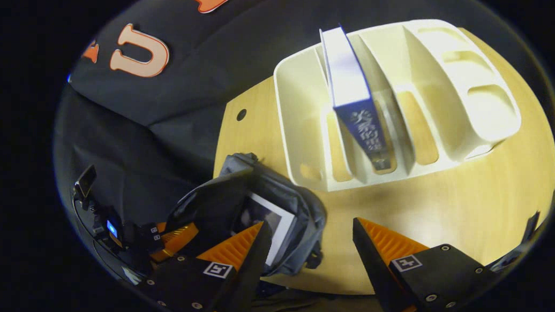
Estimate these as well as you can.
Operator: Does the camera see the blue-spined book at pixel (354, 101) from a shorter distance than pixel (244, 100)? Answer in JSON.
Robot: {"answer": true}
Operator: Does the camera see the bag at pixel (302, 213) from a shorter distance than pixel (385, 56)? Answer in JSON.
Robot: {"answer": false}
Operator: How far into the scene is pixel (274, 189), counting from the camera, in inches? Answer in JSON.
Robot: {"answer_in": 16.0}
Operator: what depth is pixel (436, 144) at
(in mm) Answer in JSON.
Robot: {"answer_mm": 207}
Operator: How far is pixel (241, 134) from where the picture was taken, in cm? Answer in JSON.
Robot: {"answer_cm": 61.6}
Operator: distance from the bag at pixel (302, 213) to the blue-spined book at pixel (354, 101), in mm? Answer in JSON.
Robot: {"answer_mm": 288}
